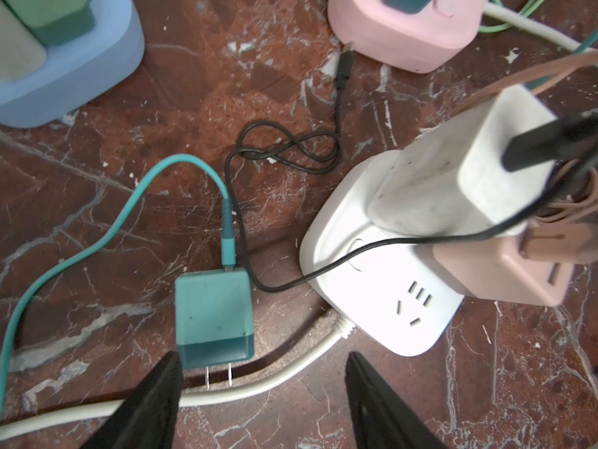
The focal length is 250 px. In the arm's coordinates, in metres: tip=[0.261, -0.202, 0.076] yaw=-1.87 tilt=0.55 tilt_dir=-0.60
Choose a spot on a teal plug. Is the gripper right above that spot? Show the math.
Teal plug: at (213, 314)
Spot straight below the gripper: (247, 329)
Error right in the image: about -0.018 m
Error up in the image: about 0.008 m
Image right, in the arm's axes = (cos(yaw), sin(yaw)) = (cos(-1.87), sin(-1.87)) = (-0.295, -0.956)
Image up, in the arm's axes = (-sin(yaw), cos(yaw)) = (0.956, -0.295)
Move = error right * image right + error up * image up = -0.018 * (-0.295, -0.956) + 0.008 * (0.956, -0.295) = (0.013, 0.015) m
New position = tip + move = (0.261, -0.202) + (0.013, 0.015) = (0.274, -0.187) m
Length of the move = sqrt(0.013^2 + 0.015^2) = 0.01985 m
Lined up (within 0.02 m)? 0.01985 < 0.02, so yes
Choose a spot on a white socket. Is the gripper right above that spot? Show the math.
White socket: at (392, 307)
Spot straight below the gripper: (247, 329)
Error right in the image: about 0.085 m
Error up in the image: about 0.007 m
Image right, in the arm's axes = (cos(yaw), sin(yaw)) = (cos(-1.87), sin(-1.87)) = (-0.295, -0.956)
Image up, in the arm's axes = (-sin(yaw), cos(yaw)) = (0.956, -0.295)
Move = error right * image right + error up * image up = 0.085 * (-0.295, -0.956) + 0.007 * (0.956, -0.295) = (-0.018, -0.083) m
New position = tip + move = (0.261, -0.202) + (-0.018, -0.083) = (0.243, -0.285) m
Length of the move = sqrt((-0.018)^2 + (-0.083)^2) = 0.085 m
Lined up (within 0.02 m)? 0.085 >= 0.02, so no
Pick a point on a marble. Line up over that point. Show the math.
Marble: at (62, 233)
Spot straight below the gripper: (247, 329)
Error right in the image: about -0.104 m
Error up in the image: about 0.049 m
Image right, in the arm's axes = (cos(yaw), sin(yaw)) = (cos(-1.87), sin(-1.87)) = (-0.295, -0.956)
Image up, in the arm's axes = (-sin(yaw), cos(yaw)) = (0.956, -0.295)
Move = error right * image right + error up * image up = -0.104 * (-0.295, -0.956) + 0.049 * (0.956, -0.295) = (0.078, 0.085) m
New position = tip + move = (0.261, -0.202) + (0.078, 0.085) = (0.339, -0.117) m
Length of the move = sqrt(0.078^2 + 0.085^2) = 0.115 m
Lined up before moving (within 0.02 m)? 0.115 >= 0.02, so no
